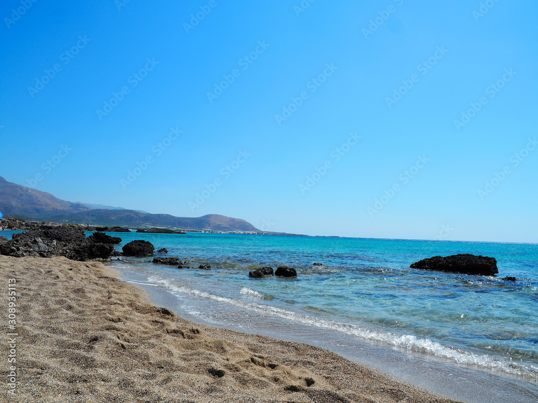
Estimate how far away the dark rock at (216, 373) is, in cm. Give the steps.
Opposite edges: (207, 370), (224, 374)
Actual size ≈ 25.0 cm
Apparent size = √((224 − 207)² + (374 − 370)²) = 17 px
Focal length ≈ 300 px
Depth = focal length × actual size / apparent size = 300 × 25.0 / 17 = 441.2 cm
